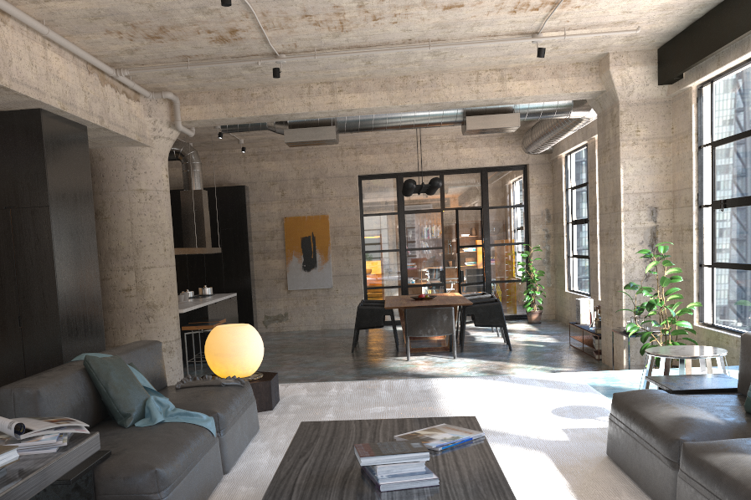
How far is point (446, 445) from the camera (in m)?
3.370
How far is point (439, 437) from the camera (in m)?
3.369
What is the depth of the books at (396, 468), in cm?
286.1
